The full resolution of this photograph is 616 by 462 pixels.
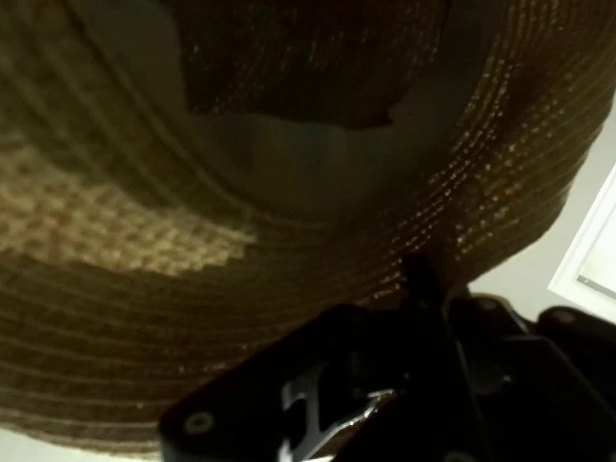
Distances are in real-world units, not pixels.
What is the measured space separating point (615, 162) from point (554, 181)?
218.5cm

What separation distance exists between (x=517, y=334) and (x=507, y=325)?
0.01 meters

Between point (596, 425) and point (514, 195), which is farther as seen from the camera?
point (514, 195)

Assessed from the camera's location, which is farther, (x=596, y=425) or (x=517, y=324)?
(x=517, y=324)

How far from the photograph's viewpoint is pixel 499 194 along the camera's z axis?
0.485 ft

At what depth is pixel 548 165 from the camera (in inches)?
5.74

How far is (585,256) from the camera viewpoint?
2.00m

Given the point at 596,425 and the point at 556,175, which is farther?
the point at 556,175

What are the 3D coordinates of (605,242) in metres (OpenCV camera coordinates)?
(1.299, 0.049, 1.977)

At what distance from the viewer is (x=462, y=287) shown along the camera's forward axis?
0.459ft

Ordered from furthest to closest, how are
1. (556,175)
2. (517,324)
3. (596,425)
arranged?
(556,175), (517,324), (596,425)

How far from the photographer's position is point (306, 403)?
0.10 m

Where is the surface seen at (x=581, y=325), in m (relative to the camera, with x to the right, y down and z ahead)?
(0.067, 0.023, 0.111)

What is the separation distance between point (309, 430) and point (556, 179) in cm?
10.8

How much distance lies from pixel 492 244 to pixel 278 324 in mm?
72

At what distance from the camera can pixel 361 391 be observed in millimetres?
122

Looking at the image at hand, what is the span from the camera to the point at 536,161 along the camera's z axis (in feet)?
0.48

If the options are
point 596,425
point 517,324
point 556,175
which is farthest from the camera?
point 556,175

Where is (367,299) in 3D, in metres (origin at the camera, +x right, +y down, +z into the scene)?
(0.020, 0.022, 0.153)

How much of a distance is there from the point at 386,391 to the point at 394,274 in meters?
0.04

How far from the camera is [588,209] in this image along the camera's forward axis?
6.501 feet

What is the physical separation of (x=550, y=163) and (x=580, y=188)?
85.33 inches

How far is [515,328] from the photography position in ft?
0.37
